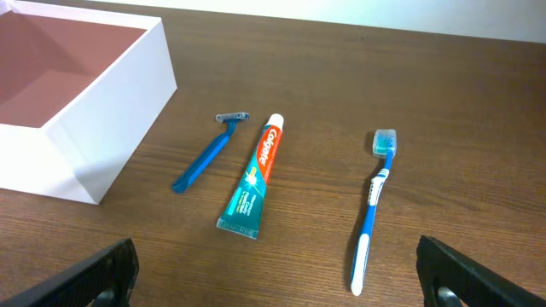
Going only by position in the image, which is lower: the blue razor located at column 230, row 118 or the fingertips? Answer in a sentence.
The fingertips are lower in the image.
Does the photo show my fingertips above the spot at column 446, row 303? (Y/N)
Y.
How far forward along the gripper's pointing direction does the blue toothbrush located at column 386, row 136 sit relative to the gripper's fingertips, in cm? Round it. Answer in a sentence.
Along the tool axis, the blue toothbrush located at column 386, row 136 sits beyond the tool tip by 22 centimeters.
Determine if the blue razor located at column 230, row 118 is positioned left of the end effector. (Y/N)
Y
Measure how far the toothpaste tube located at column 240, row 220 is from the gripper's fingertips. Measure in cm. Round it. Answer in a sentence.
The gap between the jaw tips and the toothpaste tube located at column 240, row 220 is about 15 centimeters.
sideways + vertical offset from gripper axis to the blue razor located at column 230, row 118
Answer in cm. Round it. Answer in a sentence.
The sideways and vertical offset from the gripper's axis to the blue razor located at column 230, row 118 is 5 centimeters to the left and 3 centimeters down.
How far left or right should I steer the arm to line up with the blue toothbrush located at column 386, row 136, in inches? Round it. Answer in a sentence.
The TCP must translate sideways to align with the blue toothbrush located at column 386, row 136, by 5 inches to the right.
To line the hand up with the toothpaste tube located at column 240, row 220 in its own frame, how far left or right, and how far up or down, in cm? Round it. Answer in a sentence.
The in-plane displacement from the gripper axis to the toothpaste tube located at column 240, row 220 amounts to 3 centimeters to the left and 8 centimeters down.
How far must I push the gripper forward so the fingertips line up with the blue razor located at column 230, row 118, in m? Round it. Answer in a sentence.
The remaining forward travel before the fingers are even with the blue razor located at column 230, row 118 is 0.25 meters.
